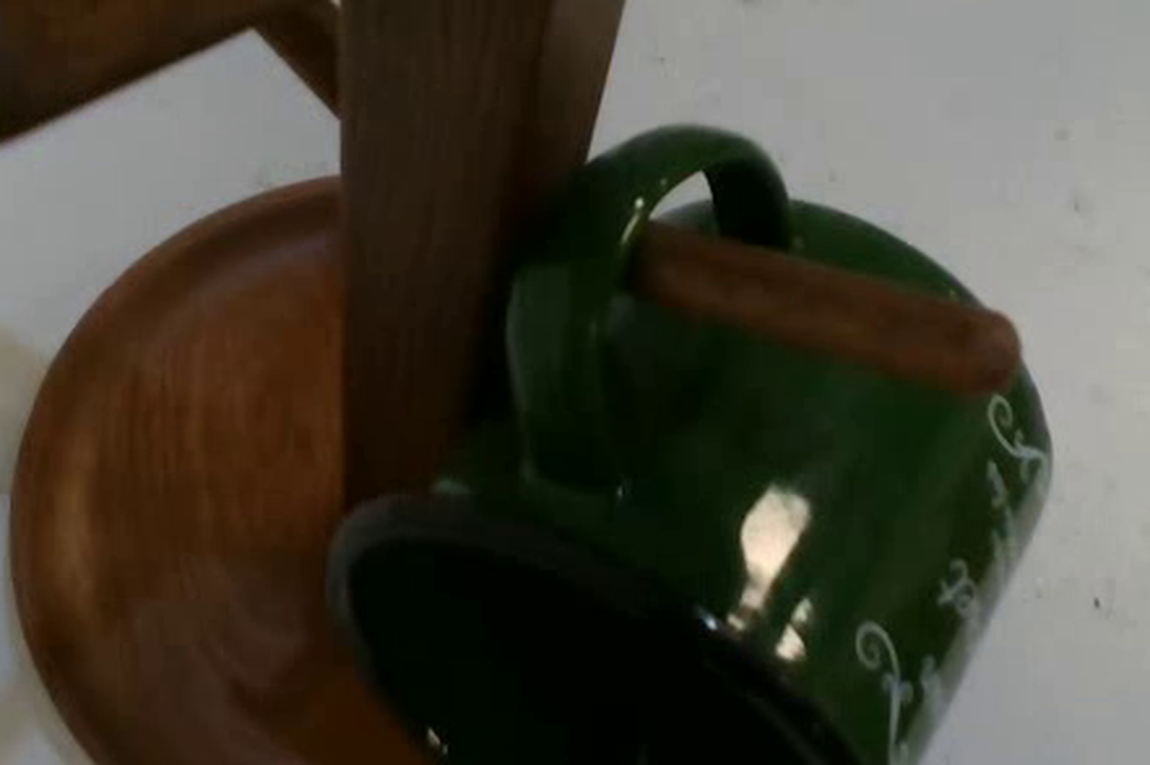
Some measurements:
If you stood where the camera is, facing the same way, which way, left or right, would you turn your head to look straight at the green mug seen at 753,506?
right
If this image were split down the middle into two tiles, which tile would lack the green mug seen at 753,506, left or right?
left
